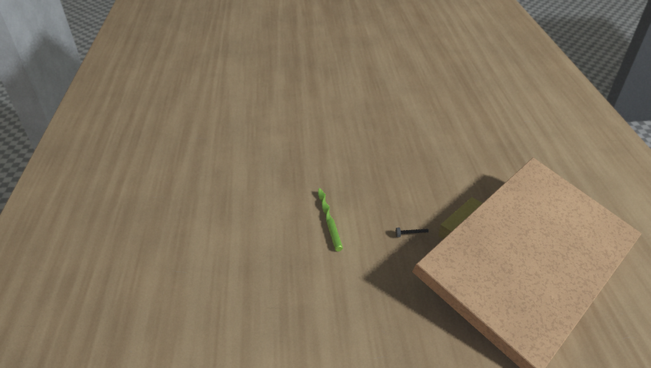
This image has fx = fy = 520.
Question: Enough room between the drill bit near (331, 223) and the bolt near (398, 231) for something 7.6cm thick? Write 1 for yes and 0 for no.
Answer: 0

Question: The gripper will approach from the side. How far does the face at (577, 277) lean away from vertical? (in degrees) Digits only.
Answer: 78

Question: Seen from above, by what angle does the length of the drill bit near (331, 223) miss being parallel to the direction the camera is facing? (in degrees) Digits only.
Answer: 12

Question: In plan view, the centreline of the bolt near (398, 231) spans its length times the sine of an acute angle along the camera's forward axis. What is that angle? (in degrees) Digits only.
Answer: 5

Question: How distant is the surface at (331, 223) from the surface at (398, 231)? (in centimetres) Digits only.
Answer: 4.9

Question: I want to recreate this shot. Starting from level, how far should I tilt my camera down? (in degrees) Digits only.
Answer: 42

